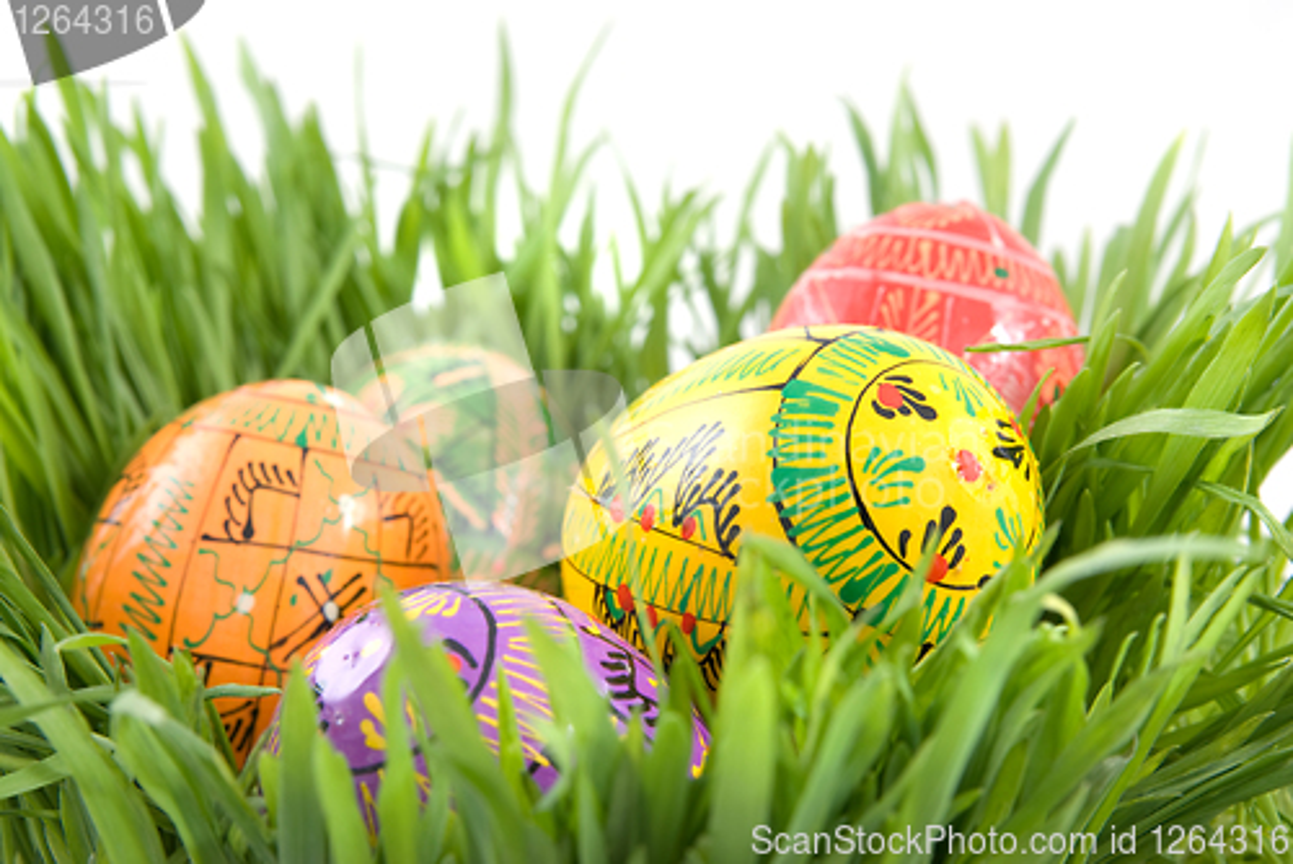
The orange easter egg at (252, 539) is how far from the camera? roughly 17.1 cm
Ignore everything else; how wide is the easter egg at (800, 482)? roughly 3.9 cm
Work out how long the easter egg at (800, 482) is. roughly 5.5 cm
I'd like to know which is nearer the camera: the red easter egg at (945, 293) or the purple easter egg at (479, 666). the purple easter egg
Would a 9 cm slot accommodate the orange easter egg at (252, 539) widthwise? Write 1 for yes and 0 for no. 1
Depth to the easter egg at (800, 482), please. roughly 15.1 cm
